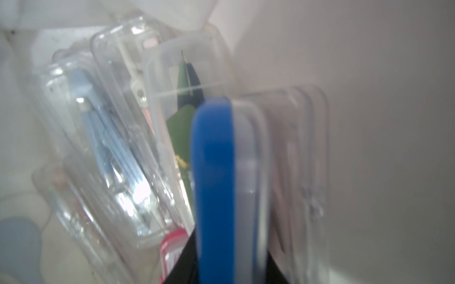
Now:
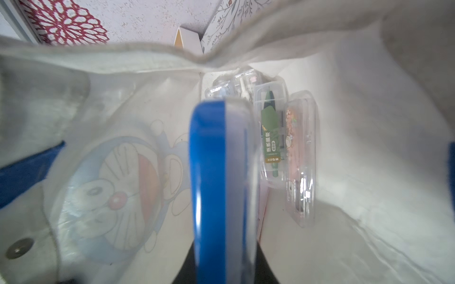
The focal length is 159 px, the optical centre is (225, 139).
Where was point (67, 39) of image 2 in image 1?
out of view
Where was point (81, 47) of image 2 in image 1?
out of view
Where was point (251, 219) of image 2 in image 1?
moved
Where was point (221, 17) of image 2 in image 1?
out of view
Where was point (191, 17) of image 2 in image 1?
out of view
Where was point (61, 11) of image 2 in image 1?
out of view
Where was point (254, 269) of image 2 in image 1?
on the gripper
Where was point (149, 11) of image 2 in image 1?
out of view
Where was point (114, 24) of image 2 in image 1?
out of view
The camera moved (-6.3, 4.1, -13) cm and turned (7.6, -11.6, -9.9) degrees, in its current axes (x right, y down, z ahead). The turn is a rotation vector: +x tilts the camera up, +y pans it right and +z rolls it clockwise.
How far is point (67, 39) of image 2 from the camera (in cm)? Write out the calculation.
In image 1: out of view, so can't triangulate
Estimated depth ≈ 47.5 cm
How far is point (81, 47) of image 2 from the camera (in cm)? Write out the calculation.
In image 1: out of view, so can't triangulate
Estimated depth ≈ 6.3 cm
